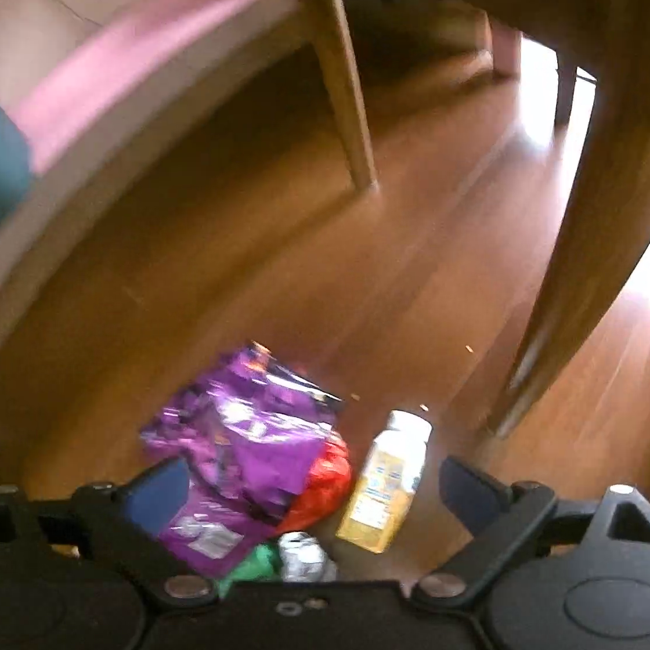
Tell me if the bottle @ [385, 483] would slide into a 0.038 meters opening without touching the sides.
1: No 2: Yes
1
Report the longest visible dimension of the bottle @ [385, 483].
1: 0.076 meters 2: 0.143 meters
2
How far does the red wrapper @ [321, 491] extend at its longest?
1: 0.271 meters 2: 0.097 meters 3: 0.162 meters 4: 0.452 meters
2
